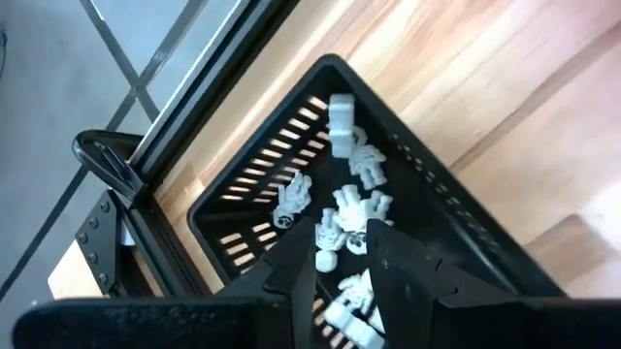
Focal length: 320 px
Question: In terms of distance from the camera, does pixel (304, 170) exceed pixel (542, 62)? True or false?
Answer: True

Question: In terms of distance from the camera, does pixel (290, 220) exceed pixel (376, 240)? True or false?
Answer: True

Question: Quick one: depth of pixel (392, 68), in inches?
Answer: 6.8

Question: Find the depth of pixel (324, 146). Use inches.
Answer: 7.1

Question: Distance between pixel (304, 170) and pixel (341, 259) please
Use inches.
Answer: 2.2

